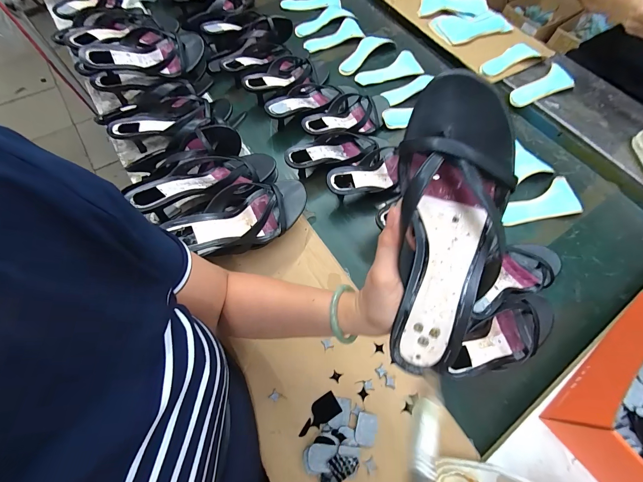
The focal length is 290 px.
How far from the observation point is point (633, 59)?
802 millimetres

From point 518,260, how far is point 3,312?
0.65m

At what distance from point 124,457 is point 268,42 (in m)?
0.84

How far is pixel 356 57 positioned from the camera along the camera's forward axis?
781 millimetres

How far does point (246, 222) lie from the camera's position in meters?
0.46

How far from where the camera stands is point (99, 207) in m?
0.19

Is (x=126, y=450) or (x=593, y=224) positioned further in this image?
(x=593, y=224)

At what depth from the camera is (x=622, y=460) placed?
30.8 centimetres

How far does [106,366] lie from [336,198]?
1.541ft

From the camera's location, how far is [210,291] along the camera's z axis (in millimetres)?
321

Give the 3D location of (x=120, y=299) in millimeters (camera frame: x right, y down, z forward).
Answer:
(-137, 40, 198)

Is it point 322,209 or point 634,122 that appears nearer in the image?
point 322,209

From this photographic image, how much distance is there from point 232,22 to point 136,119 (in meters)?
0.42

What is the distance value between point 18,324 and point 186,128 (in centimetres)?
45.2

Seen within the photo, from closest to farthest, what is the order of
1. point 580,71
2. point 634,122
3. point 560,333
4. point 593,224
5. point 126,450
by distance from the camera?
1. point 126,450
2. point 560,333
3. point 593,224
4. point 634,122
5. point 580,71

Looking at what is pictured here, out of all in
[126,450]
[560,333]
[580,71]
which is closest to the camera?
[126,450]

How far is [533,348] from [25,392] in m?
0.57

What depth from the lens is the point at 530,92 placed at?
705mm

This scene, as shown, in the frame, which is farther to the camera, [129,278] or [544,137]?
[544,137]

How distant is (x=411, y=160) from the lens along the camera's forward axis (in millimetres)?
239

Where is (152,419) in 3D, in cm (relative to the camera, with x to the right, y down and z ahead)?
(-11.4, 12.1, 19.5)

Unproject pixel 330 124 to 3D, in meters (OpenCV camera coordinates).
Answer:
(0.019, -0.249, 0.617)

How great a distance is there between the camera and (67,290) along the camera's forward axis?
0.17 metres
